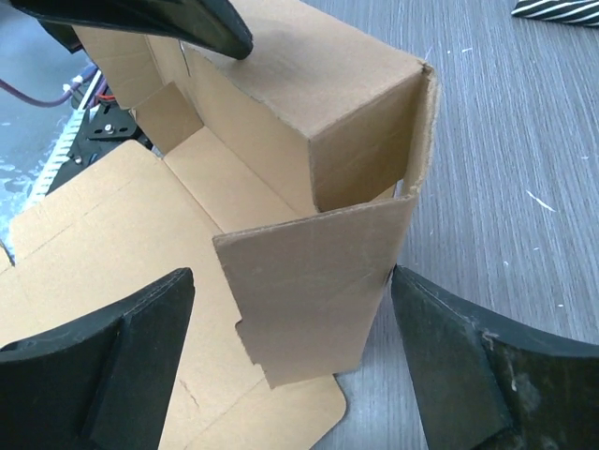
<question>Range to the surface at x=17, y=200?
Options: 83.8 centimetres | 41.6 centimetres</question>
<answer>41.6 centimetres</answer>
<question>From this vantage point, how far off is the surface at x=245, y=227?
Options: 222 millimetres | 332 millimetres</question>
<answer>332 millimetres</answer>
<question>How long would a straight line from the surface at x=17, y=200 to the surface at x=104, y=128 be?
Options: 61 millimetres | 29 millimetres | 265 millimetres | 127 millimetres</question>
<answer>127 millimetres</answer>
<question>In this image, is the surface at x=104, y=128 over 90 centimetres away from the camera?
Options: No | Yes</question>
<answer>No</answer>
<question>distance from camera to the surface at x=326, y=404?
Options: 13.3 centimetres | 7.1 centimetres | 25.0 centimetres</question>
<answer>25.0 centimetres</answer>
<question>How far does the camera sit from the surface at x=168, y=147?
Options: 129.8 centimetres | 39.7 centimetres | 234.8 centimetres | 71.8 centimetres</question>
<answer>39.7 centimetres</answer>
